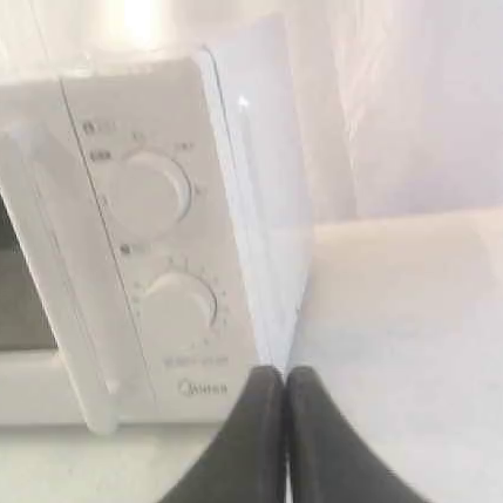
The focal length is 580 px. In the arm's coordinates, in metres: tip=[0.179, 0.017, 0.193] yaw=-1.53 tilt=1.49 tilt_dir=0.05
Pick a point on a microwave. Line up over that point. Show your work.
Microwave: pixel (106, 219)
Spot straight below the gripper: below the picture
Offset right in the picture ≈ -0.106 m
Offset up in the picture ≈ 0.232 m
Picture right, in the arm's axes = (cos(yaw), sin(yaw)) = (cos(-1.53), sin(-1.53)) = (0.041, -0.999)
Picture up, in the arm's axes = (-sin(yaw), cos(yaw)) = (0.999, 0.041)
Move = offset right × picture right + offset up × picture up = -0.106 × (0.041, -0.999) + 0.232 × (0.999, 0.041) = (0.227, 0.115) m
Target = tip + move = (0.179, 0.017) + (0.227, 0.115) = (0.406, 0.132) m
Length of the move = √(0.227² + 0.115²) = 0.254 m
Lined up before the move (within 0.02 m)? 0.254 ≥ 0.02, so no
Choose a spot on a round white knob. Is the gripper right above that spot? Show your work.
Round white knob: pixel (150, 190)
Spot straight below the gripper: below the picture
Offset right in the picture ≈ -0.073 m
Offset up in the picture ≈ 0.223 m
Picture right, in the arm's axes = (cos(yaw), sin(yaw)) = (cos(-1.53), sin(-1.53)) = (0.041, -0.999)
Picture up, in the arm's axes = (-sin(yaw), cos(yaw)) = (0.999, 0.041)
Move = offset right × picture right + offset up × picture up = -0.073 × (0.041, -0.999) + 0.223 × (0.999, 0.041) = (0.220, 0.082) m
Target = tip + move = (0.179, 0.017) + (0.220, 0.082) = (0.399, 0.099) m
Length of the move = √(0.220² + 0.082²) = 0.235 m
Lined up (within 0.02 m)? 0.235 ≥ 0.02, so no
